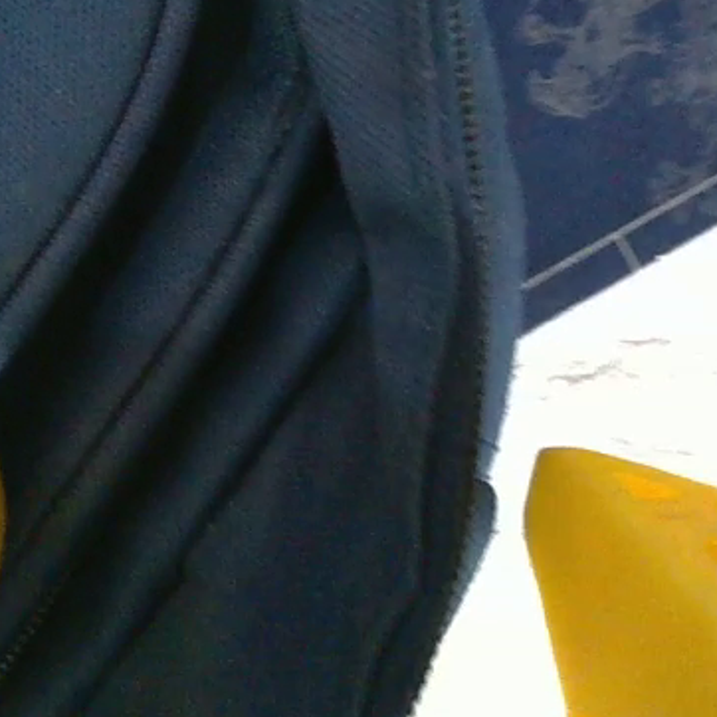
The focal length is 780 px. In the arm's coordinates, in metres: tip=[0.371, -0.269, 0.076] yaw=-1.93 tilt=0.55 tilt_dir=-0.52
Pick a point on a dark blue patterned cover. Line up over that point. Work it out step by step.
Dark blue patterned cover: at (616, 30)
Where the gripper would land: (263, 481)
Error right in the picture ≈ 0.075 m
Error up in the picture ≈ 0.074 m
Picture right, in the arm's axes = (cos(yaw), sin(yaw)) = (cos(-1.93), sin(-1.93)) = (-0.352, -0.936)
Picture up, in the arm's axes = (-sin(yaw), cos(yaw)) = (0.936, -0.352)
Move = error right · picture right + error up · picture up = 0.075 · (-0.352, -0.936) + 0.074 · (0.936, -0.352) = (0.043, -0.096) m
Target = tip + move = (0.371, -0.269) + (0.043, -0.096) = (0.414, -0.365) m
Distance to move = √(0.043² + (-0.096)²) = 0.105 m
Lined up before the move (within 0.02 m)? 0.105 ≥ 0.02, so no
